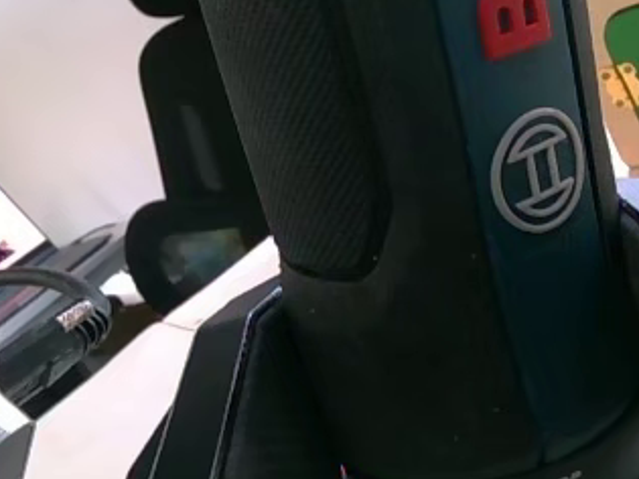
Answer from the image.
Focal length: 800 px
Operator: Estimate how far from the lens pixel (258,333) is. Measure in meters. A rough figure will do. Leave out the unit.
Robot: 0.08
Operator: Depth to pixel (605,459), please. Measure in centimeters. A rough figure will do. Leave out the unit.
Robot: 8
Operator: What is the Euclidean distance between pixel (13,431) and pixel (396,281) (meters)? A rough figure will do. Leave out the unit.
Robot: 0.12
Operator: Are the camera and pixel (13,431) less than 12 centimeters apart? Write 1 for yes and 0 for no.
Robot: 0
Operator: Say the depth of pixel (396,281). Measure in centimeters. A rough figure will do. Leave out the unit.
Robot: 7
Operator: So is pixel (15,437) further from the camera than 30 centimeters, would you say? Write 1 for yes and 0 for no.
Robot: 0
